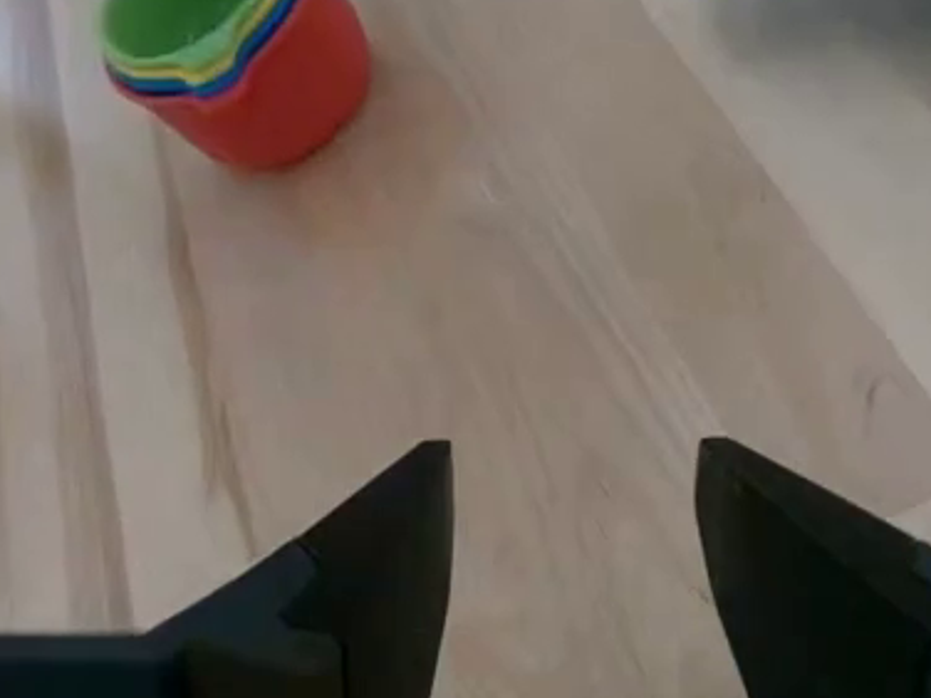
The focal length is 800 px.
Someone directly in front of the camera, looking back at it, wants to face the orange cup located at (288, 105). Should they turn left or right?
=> Right.
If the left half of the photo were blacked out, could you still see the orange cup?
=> No.
